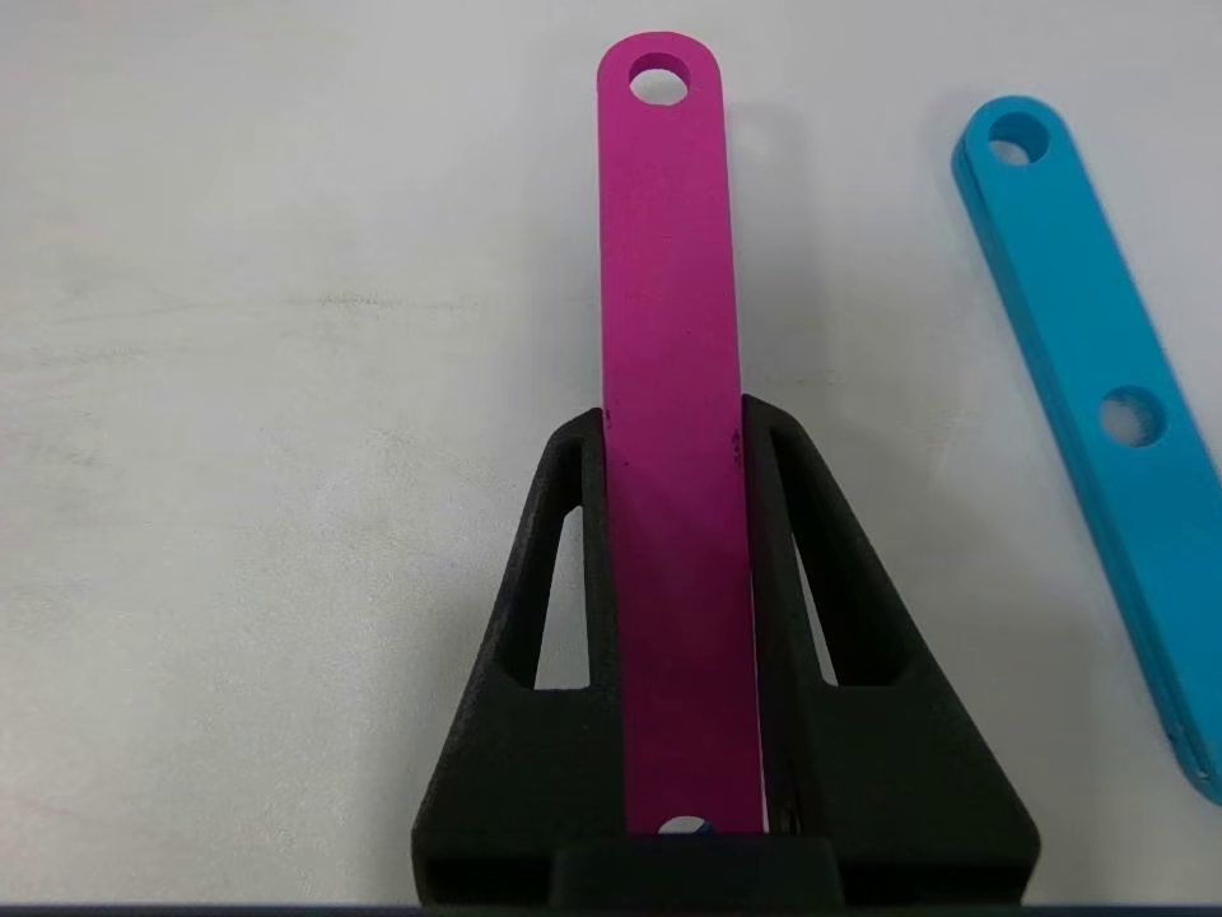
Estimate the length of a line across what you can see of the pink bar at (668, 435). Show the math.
Physical size ≈ 2.0 cm
Edge pixels: (602, 439), (741, 431)
Apparent size = √((741 − 602)² + (439 − 431)²) = 139 px
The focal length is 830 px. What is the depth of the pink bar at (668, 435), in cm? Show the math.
Distance = focal length × physical size ÷ apparent size = 830 × 2.0 ÷ 139 = 11.9 cm
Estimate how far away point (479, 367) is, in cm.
14.2
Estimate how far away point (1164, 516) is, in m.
0.124
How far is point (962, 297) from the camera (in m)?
0.141
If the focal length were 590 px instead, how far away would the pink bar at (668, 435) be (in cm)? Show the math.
Distance = focal length × physical size ÷ apparent size = 590 × 2.0 ÷ 139 = 8.5 cm
